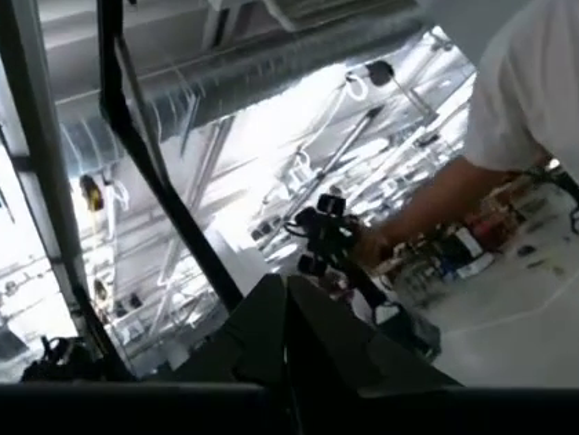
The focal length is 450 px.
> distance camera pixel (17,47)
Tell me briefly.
Roughly 109 centimetres.
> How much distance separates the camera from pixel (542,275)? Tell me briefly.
I'd estimate 472 centimetres.
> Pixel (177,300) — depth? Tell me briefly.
Estimated at 545 centimetres.
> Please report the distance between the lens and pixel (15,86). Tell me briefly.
I'd say 121 centimetres.
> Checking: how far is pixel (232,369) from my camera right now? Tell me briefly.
6 centimetres.
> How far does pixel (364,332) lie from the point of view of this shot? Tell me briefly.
Roughly 8 centimetres from the viewpoint.
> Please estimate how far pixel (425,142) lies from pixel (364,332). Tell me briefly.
584 centimetres or so.
